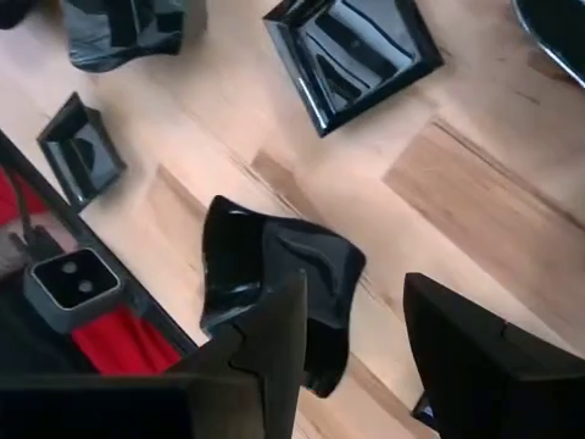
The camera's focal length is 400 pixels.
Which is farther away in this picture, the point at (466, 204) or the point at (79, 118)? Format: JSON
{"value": "point at (79, 118)"}

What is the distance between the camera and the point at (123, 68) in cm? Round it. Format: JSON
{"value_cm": 26}

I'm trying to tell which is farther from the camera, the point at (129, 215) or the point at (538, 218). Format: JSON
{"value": "point at (129, 215)"}

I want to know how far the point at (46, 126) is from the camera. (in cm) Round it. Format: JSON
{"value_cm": 29}

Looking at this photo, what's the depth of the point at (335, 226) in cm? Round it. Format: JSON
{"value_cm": 21}

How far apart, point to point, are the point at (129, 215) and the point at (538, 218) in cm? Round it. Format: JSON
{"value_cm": 26}

